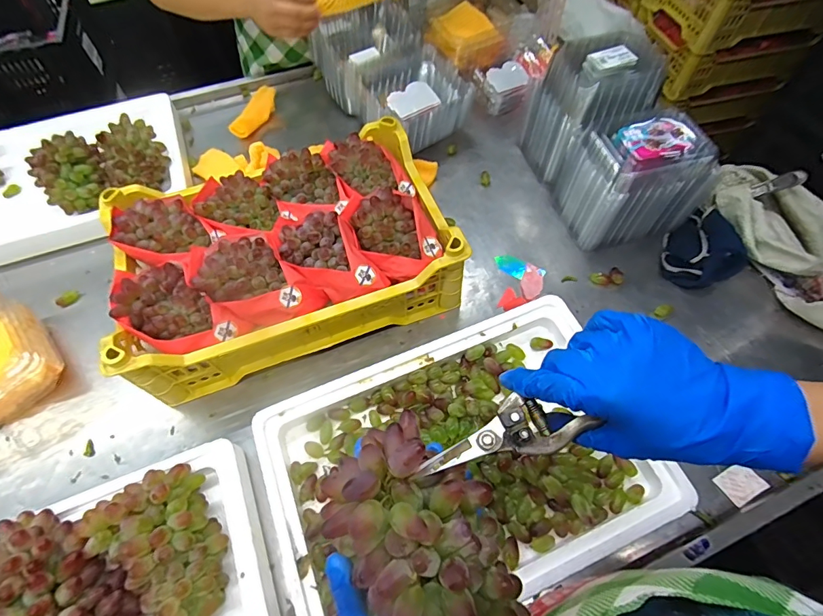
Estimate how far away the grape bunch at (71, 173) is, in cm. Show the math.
Edge pixels: (68, 131), (68, 215)
Actual size ≈ 14.1 cm
Size in pixels = 215 - 131 = 84 px
Focal length ≈ 420 px
Depth = focal length * actual size / size in pixels = 420 * 14.1 / 84 = 70.5 cm
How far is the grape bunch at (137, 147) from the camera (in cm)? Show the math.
Edge pixels: (123, 113), (123, 186)
Actual size ≈ 12.9 cm
Size in pixels = 186 - 113 = 73 px
Depth = focal length * actual size / size in pixels = 420 * 12.9 / 73 = 74.2 cm
